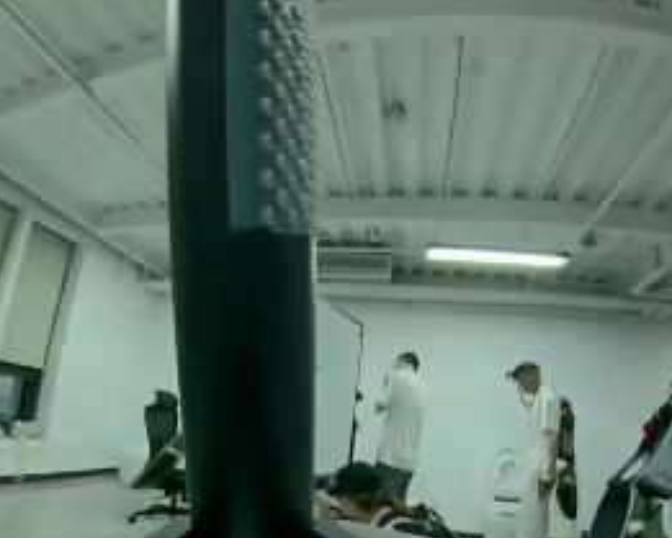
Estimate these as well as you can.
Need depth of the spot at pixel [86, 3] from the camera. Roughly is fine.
1.6 metres.
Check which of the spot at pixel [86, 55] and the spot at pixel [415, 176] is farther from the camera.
The spot at pixel [415, 176].
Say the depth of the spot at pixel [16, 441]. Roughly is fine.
2.6 metres.
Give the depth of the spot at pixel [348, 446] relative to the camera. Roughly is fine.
2.1 metres.
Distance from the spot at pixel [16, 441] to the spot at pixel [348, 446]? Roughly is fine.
3.1 metres.
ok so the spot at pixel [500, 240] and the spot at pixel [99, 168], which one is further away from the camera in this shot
The spot at pixel [500, 240].
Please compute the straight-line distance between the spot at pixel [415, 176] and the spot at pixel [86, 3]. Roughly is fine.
2.3 metres.
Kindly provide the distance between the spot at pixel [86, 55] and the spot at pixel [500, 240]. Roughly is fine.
3.5 metres.
